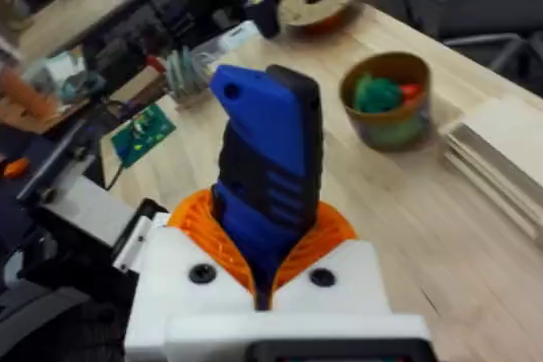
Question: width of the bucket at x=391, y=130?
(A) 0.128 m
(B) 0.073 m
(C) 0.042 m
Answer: (A)

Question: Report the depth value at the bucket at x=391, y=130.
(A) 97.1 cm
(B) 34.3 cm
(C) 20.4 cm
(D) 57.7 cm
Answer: (D)

